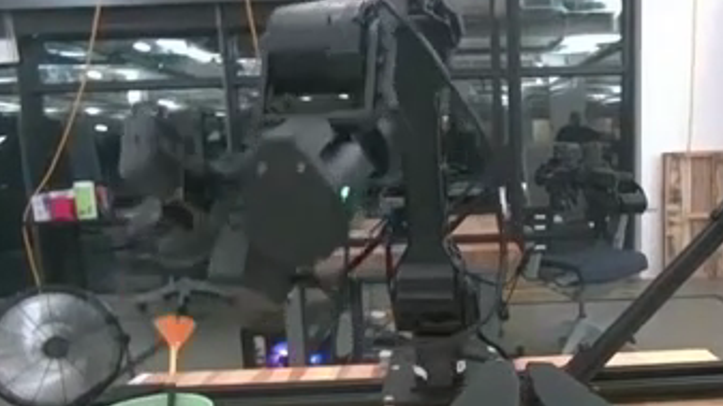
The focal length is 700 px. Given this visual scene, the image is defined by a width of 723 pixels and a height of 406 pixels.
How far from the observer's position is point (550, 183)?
2.358 m

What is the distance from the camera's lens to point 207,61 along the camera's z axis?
14.328 ft

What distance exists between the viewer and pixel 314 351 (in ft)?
7.238

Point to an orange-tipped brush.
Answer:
(172, 355)

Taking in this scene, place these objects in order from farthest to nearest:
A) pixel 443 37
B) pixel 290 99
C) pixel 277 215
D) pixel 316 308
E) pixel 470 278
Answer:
pixel 316 308 → pixel 470 278 → pixel 443 37 → pixel 290 99 → pixel 277 215

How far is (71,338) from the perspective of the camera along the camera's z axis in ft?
10.324

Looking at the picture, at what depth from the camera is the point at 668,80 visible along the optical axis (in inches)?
151.68

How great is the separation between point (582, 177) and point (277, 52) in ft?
6.163

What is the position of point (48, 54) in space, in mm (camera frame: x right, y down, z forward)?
(-1817, -856, 4529)

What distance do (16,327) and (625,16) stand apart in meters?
3.486

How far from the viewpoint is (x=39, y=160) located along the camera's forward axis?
4.562m

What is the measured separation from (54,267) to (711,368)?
3.994 m

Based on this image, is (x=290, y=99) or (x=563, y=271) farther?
(x=563, y=271)

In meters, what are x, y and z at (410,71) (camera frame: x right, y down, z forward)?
(0.049, -0.123, 0.675)

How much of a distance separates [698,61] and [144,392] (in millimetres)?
3821

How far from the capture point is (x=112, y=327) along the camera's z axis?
3.245m

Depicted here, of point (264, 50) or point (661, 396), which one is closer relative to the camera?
point (264, 50)

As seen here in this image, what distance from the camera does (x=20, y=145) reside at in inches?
179.41
